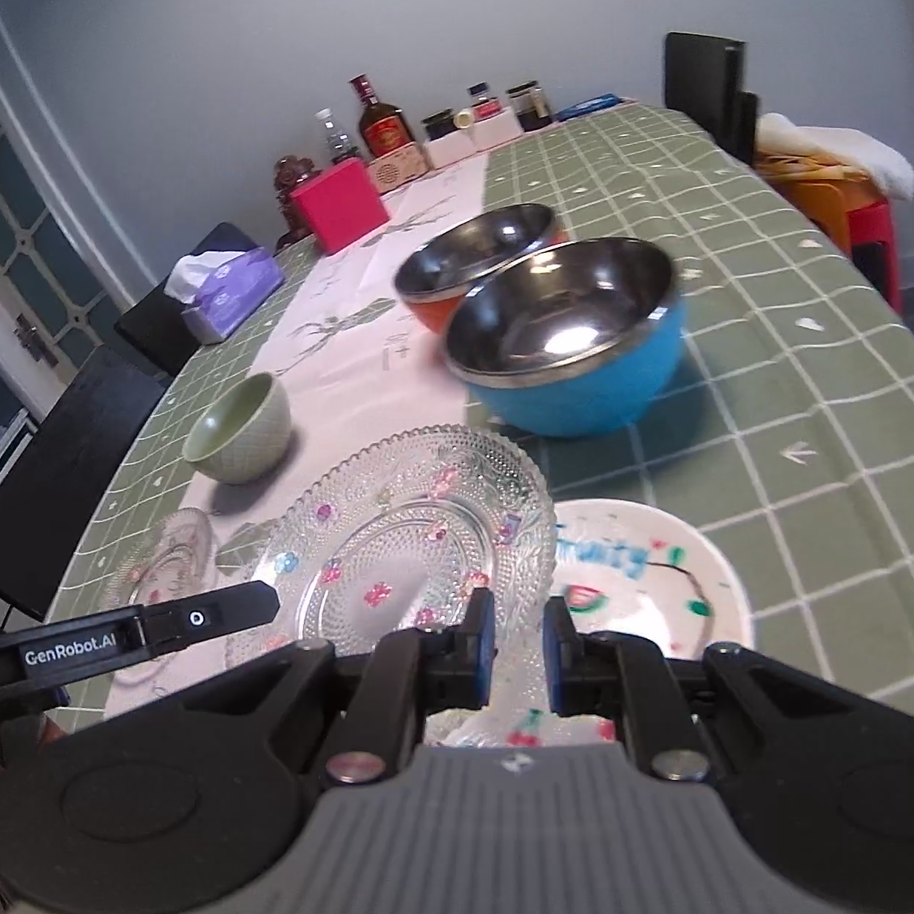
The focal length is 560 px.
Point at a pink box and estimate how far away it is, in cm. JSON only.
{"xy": [342, 205], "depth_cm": 76.3}
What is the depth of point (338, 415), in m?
0.42
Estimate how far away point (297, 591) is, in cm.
19.6
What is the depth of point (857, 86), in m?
0.86
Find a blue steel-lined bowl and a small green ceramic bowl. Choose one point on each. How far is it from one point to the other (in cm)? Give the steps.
Blue steel-lined bowl: at (592, 319), depth ≈ 30.3 cm
Small green ceramic bowl: at (239, 439), depth ≈ 35.9 cm
Difference across the image ≈ 24.9 cm
Depth difference = 35.9 − 30.3 = 5.6 cm
Total distance = √(difference across the image² + depth difference²) = √(24.9² + 5.6²) = 25.5 cm
